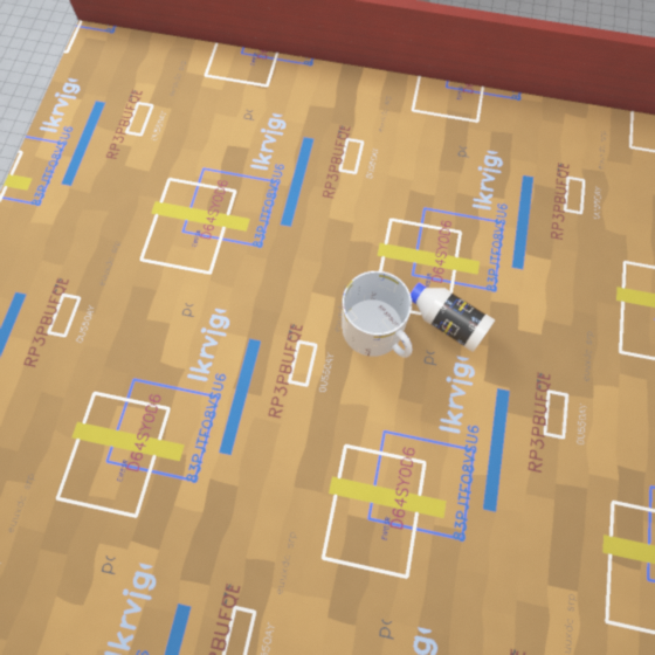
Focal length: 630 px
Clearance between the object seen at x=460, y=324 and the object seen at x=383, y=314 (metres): 0.017
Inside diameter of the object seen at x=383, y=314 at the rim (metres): 0.091
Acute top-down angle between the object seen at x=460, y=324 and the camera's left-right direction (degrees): 36
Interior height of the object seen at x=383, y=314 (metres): 0.095
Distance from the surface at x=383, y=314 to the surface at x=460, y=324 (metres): 0.121
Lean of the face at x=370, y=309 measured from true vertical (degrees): 90
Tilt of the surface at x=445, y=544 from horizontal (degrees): 0
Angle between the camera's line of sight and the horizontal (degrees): 69
